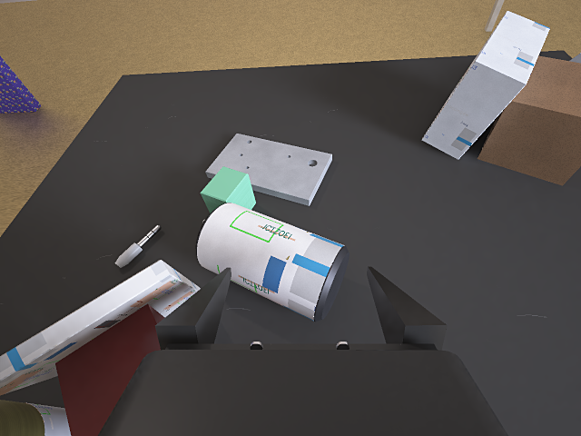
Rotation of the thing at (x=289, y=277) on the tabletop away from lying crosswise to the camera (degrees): 28 deg
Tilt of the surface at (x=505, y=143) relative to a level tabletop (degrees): 90 deg
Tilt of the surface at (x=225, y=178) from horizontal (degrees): 0 deg
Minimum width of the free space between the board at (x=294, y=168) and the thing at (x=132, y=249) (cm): 9 centimetres
